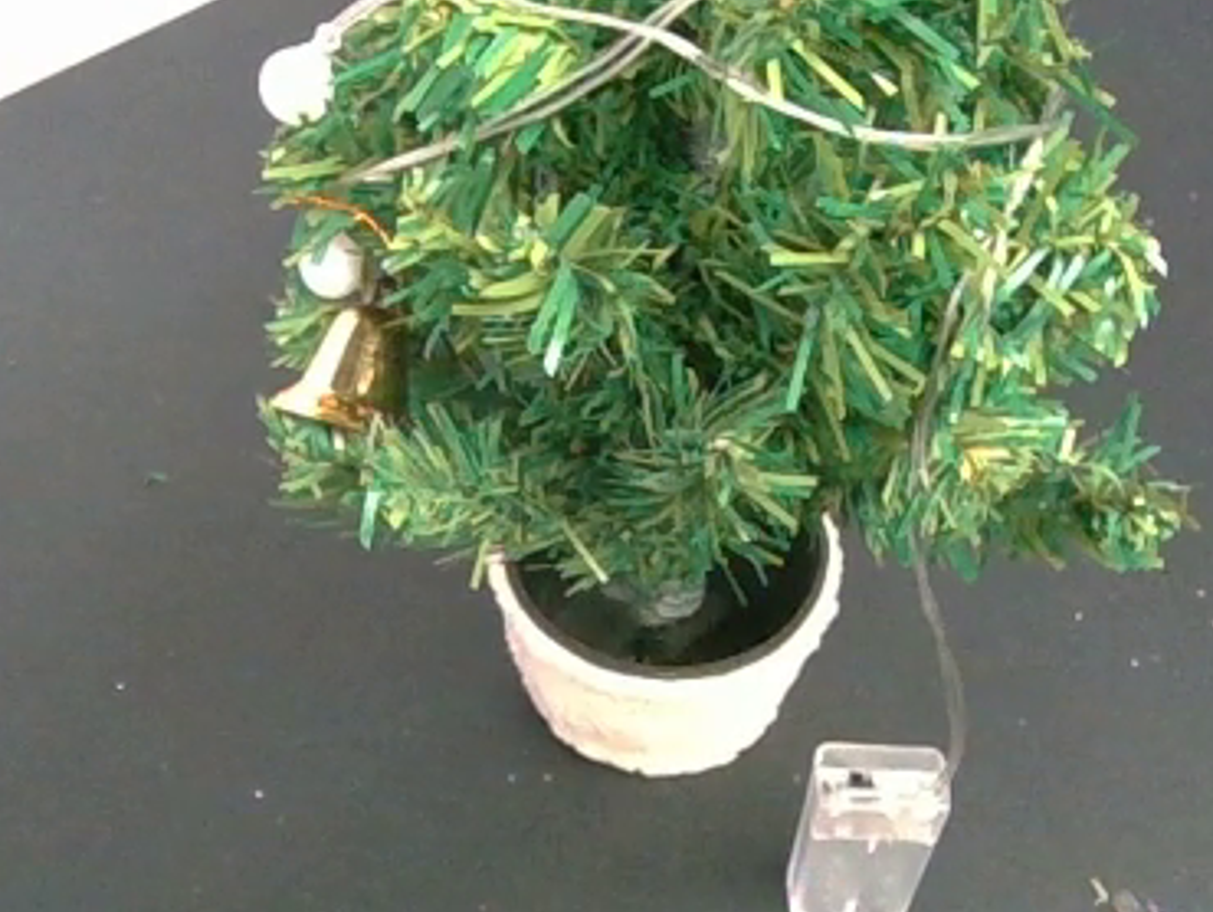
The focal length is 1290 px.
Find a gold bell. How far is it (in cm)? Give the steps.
Location: (352, 385)
Opposite edges: (322, 422), (396, 326)
Span in the image = sqrt((396 - 322)**2 + (422 - 326)**2) = 121 px
Actual span ~ 2.8 cm
Distance from the camera = focal length * actual span / span in the image = 1290 * 2.8 / 121 = 29.9 cm
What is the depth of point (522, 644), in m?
0.38
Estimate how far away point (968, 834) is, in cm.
39.2
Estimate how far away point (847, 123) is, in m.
0.21
